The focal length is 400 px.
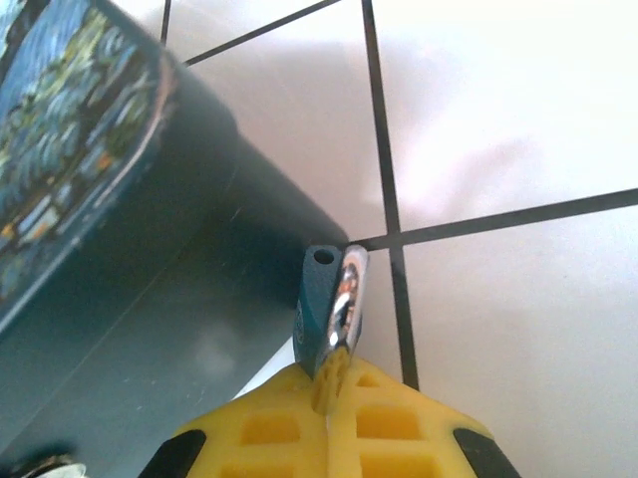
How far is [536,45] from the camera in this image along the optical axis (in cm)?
11.0

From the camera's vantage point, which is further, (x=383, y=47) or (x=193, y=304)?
(x=383, y=47)

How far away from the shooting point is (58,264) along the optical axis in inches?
1.93

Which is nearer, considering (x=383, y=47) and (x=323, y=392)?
(x=323, y=392)

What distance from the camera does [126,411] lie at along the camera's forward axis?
80 mm

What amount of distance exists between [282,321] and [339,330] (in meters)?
0.038

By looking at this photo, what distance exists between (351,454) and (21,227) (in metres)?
0.057

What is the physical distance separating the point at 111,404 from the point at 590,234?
4.31 inches

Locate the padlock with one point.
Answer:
[329, 300]

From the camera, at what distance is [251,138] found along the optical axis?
0.145 metres

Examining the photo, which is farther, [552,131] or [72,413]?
[552,131]

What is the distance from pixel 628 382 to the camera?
80 millimetres

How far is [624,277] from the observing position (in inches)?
3.38

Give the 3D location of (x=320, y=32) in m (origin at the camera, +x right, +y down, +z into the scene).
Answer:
(0.001, -0.079, 0.146)

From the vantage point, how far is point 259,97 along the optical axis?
0.490ft

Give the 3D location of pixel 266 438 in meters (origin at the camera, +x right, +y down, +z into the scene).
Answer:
(-0.009, 0.035, 0.071)

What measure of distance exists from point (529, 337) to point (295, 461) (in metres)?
0.062

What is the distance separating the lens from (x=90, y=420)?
0.073 meters

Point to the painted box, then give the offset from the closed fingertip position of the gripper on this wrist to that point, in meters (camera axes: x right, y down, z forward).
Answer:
[89, 169], offset (-0.032, -0.044, -0.042)
